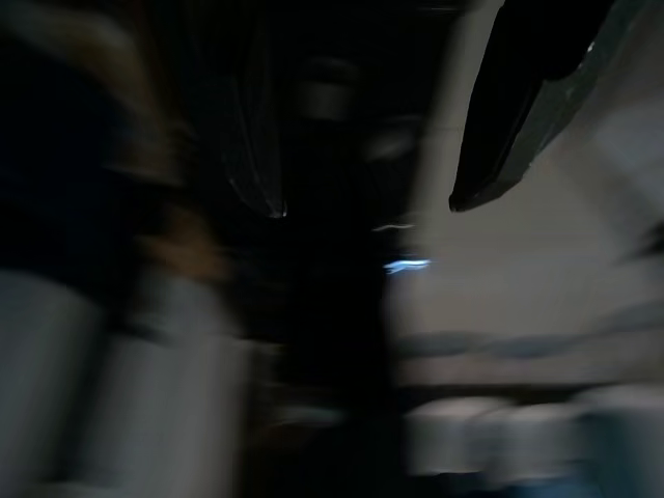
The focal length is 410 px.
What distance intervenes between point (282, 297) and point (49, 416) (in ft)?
2.21

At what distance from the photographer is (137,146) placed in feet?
3.20

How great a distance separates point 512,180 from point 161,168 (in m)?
1.07

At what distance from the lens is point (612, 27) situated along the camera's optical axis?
6.1 cm

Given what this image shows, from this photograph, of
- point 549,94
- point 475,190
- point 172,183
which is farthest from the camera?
point 172,183

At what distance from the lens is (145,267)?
3.521 feet

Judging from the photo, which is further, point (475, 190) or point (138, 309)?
point (138, 309)

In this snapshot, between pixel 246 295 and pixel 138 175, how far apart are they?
457 millimetres

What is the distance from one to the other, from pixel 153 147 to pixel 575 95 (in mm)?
1052

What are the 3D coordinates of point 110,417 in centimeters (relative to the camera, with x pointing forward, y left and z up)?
(84.1, 45.4, -33.1)

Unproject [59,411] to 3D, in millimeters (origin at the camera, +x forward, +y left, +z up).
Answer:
(819, 545, -310)

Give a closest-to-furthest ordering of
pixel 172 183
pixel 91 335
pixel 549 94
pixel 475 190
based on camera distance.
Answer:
pixel 549 94, pixel 475 190, pixel 91 335, pixel 172 183

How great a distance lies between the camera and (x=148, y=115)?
2.962ft

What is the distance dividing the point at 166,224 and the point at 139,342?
368 millimetres

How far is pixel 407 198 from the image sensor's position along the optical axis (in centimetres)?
135.5

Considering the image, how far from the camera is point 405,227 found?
1472 mm

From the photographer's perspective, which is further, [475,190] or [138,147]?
[138,147]

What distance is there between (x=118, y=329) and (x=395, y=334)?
0.74 metres

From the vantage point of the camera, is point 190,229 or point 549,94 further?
point 190,229

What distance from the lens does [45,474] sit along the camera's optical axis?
31.67 inches

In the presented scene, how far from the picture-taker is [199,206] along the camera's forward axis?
1.15m

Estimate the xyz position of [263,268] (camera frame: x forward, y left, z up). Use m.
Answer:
(1.342, 0.222, -0.038)

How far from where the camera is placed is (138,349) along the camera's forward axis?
2.779 feet
